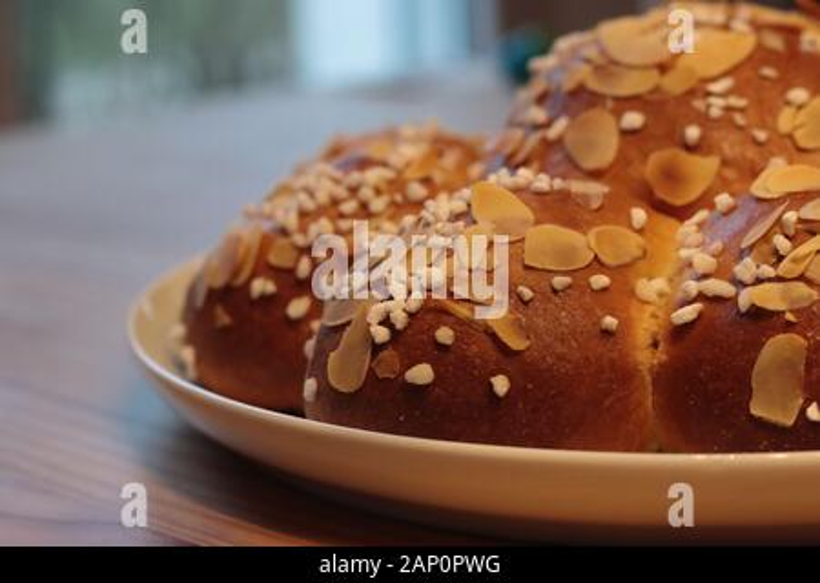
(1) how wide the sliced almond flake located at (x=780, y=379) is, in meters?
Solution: 0.009 meters
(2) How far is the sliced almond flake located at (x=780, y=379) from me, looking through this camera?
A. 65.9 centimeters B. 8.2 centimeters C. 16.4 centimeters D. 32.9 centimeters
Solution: D. 32.9 centimeters
